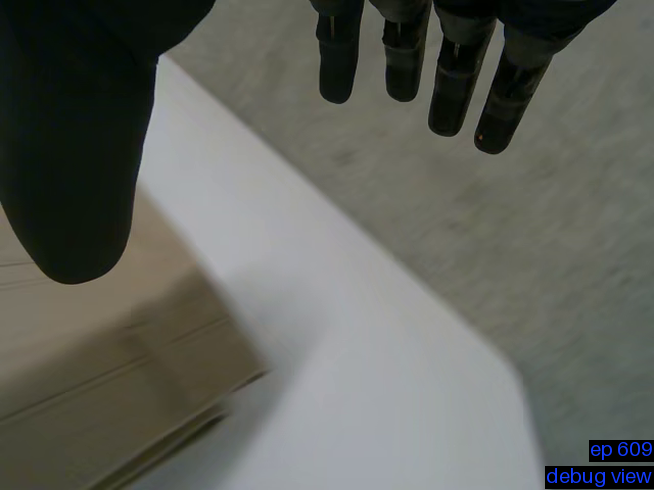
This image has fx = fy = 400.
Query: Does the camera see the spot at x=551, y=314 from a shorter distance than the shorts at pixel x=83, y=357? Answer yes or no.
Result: No
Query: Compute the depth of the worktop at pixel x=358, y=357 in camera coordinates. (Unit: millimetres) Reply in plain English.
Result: About 385 millimetres.
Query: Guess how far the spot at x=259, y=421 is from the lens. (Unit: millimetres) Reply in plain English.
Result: The camera is 261 millimetres from the spot at x=259, y=421.
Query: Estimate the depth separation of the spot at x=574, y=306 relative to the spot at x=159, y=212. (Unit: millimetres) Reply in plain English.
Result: The gap is 258 millimetres.
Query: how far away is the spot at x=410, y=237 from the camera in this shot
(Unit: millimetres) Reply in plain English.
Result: 659 millimetres from the camera.
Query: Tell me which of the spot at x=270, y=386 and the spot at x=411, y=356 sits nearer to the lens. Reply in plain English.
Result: Closer: the spot at x=270, y=386
